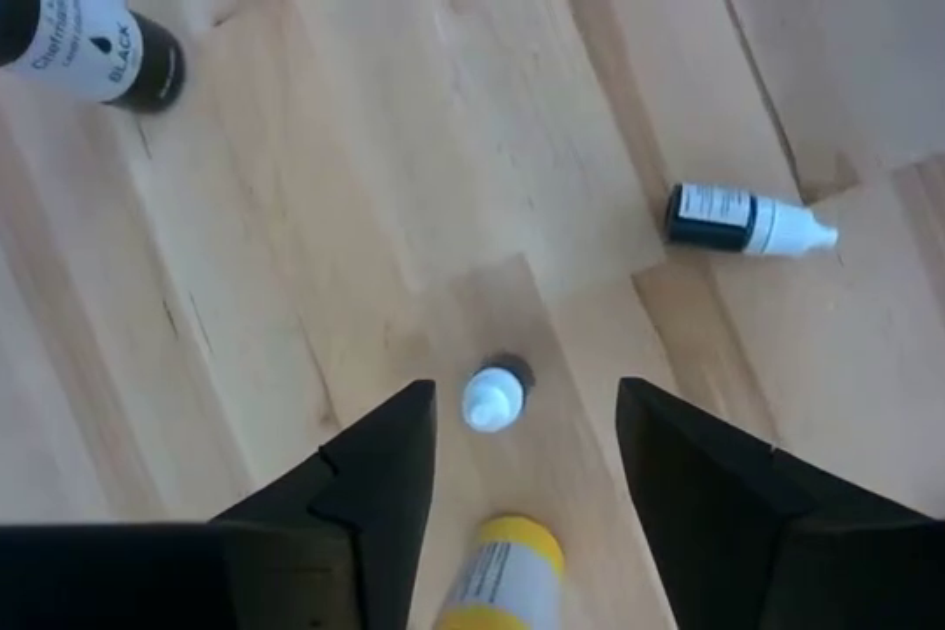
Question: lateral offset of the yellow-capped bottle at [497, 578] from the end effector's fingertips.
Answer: 0.7 centimetres left

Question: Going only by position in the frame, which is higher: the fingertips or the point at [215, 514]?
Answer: the fingertips

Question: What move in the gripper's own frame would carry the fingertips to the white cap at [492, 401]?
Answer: 0.9 centimetres left, 2.4 centimetres down and 4.6 centimetres forward

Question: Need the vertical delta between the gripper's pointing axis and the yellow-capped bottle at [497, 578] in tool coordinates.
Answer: 7.3 centimetres down

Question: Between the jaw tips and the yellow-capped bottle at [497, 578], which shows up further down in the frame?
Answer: the yellow-capped bottle at [497, 578]

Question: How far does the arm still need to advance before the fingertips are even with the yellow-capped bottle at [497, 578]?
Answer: 3.0 centimetres

